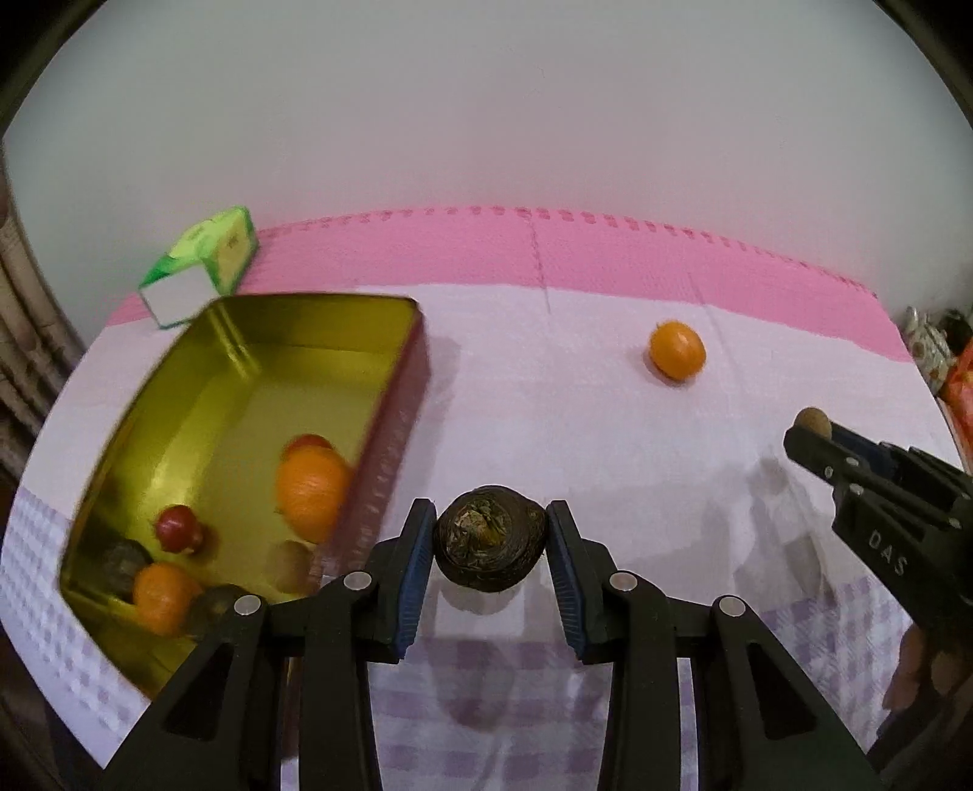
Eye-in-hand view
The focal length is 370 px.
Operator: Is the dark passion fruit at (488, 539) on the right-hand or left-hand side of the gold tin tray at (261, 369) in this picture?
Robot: right
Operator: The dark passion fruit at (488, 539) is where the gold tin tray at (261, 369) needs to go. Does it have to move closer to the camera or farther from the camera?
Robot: closer
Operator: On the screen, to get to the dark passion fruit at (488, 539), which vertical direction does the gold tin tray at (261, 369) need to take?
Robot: down
